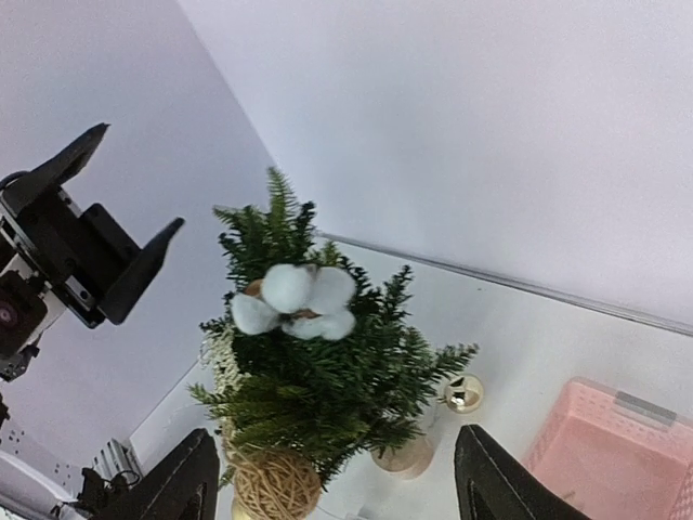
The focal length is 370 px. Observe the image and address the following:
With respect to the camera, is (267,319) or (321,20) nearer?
(267,319)

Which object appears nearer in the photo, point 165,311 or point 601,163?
point 601,163

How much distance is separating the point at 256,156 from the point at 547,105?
64.0 centimetres

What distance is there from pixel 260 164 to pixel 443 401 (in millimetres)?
640

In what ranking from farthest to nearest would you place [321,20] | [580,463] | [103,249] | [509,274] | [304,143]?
[304,143], [509,274], [321,20], [580,463], [103,249]

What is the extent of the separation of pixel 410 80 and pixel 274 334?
0.387 metres

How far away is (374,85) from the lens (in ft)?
1.658

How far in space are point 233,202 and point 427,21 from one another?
1.891ft

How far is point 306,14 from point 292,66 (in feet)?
0.381

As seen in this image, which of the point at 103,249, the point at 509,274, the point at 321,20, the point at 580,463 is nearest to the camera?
the point at 103,249

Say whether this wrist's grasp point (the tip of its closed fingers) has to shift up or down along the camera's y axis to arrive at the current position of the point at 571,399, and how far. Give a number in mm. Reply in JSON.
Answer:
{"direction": "down", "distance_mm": 118}

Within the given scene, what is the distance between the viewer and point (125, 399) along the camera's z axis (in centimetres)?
70.9

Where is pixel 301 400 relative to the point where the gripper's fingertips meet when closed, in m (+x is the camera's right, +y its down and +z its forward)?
(-0.025, 0.042, 0.147)

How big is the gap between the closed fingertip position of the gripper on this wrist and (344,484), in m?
0.464

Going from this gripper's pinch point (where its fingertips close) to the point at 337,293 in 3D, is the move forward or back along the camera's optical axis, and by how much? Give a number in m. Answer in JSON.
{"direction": "forward", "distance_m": 0.139}

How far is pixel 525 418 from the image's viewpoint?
0.428 m

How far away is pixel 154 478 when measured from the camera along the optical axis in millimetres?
66

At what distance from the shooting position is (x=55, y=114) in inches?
19.98

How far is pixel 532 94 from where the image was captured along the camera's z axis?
0.361m

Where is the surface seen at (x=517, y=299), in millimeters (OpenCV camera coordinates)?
(296, 64, 570)

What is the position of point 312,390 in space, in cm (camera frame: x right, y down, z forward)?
(-1.8, 9.0, 24.7)

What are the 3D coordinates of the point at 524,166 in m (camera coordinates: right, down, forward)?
(0.246, -0.125, 0.442)

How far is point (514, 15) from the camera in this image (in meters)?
0.302

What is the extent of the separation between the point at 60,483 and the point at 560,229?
88.6cm

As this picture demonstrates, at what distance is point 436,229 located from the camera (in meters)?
0.664

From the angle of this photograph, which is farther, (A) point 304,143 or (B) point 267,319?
(A) point 304,143

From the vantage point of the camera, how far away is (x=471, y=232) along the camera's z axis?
607 millimetres
